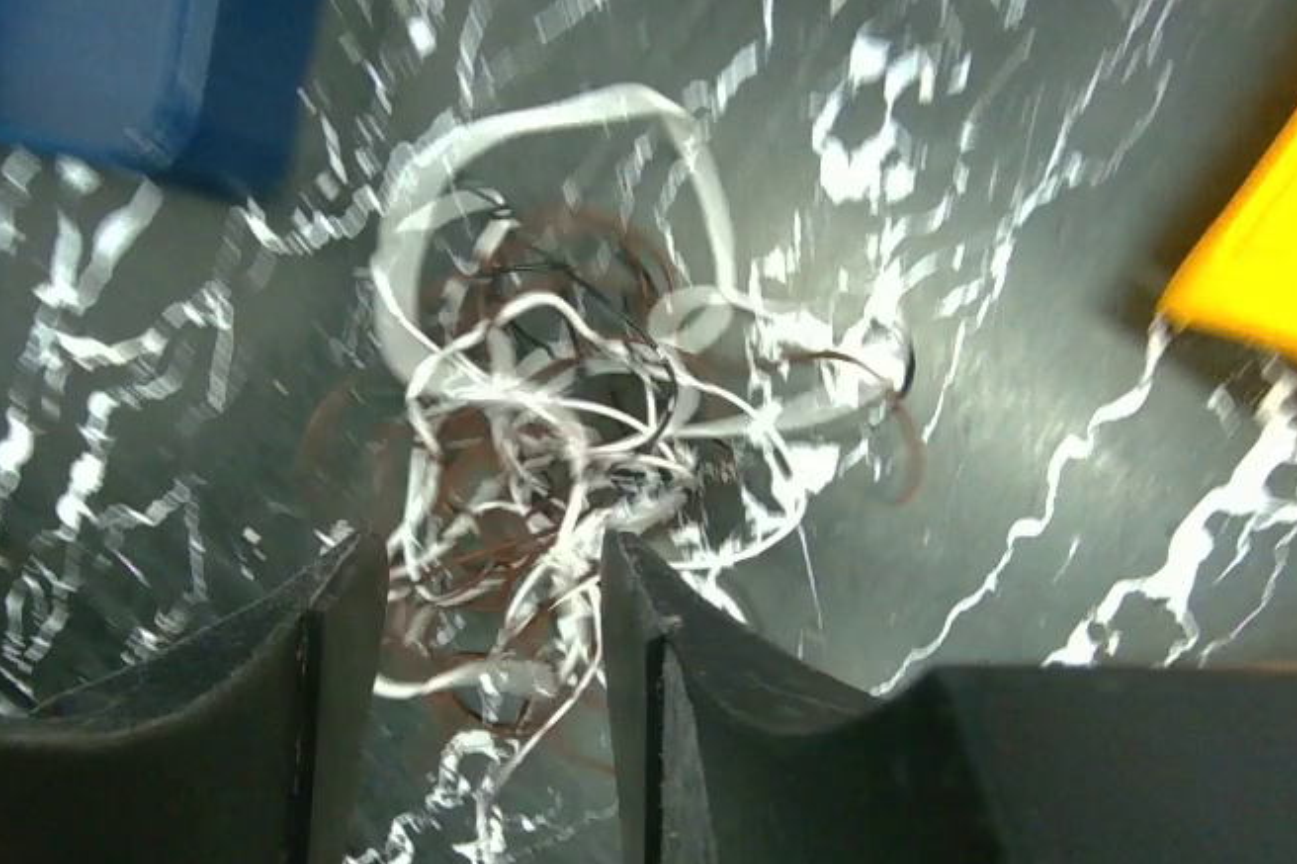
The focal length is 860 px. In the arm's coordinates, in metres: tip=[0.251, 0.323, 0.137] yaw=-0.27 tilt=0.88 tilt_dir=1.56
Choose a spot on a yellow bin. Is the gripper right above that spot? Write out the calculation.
Yellow bin: at (1268, 289)
Where the gripper would land: (616, 491)
Gap right in the picture ~ 0.146 m
Gap up in the picture ~ 0.049 m
Picture right, in the arm's axes = (cos(yaw), sin(yaw)) = (cos(-0.27), sin(-0.27)) = (0.964, -0.267)
Picture up, in the arm's axes = (-sin(yaw), cos(yaw)) = (0.267, 0.964)
Move = gap right * picture right + gap up * picture up = 0.146 * (0.964, -0.267) + 0.049 * (0.267, 0.964) = (0.154, 0.008) m
Target = tip + move = (0.251, 0.323) + (0.154, 0.008) = (0.405, 0.331) m
Distance to move = sqrt(0.154**2 + 0.008**2) = 0.154 m
Lined up (within 0.02 m)? 0.154 >= 0.02, so no
